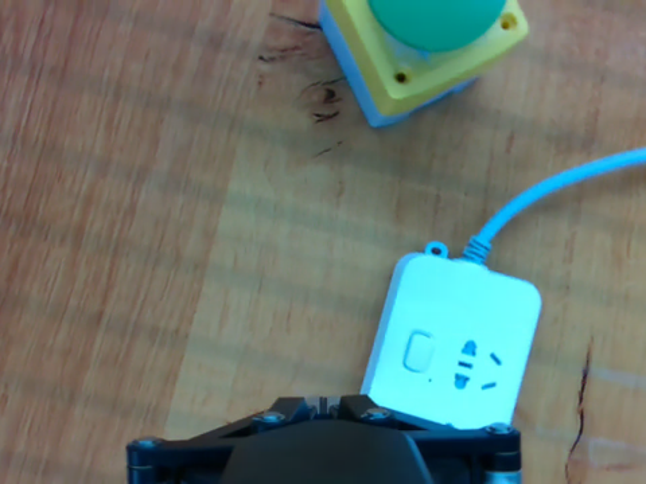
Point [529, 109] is 0 in above the table.
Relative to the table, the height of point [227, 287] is 0 in.
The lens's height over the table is 13 in.
